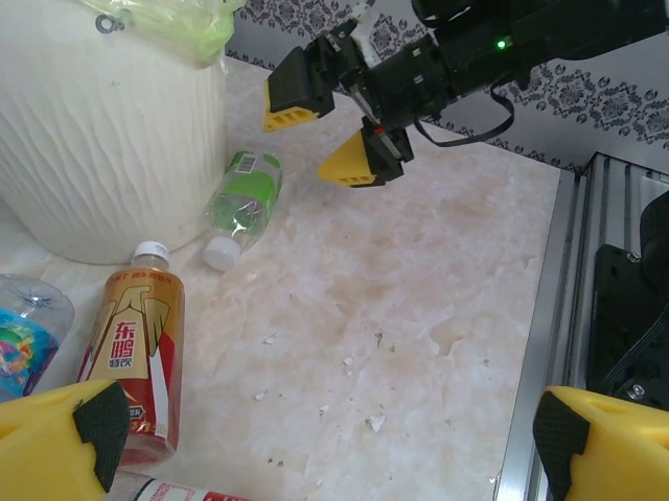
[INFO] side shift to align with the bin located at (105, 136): 16.5 cm to the left
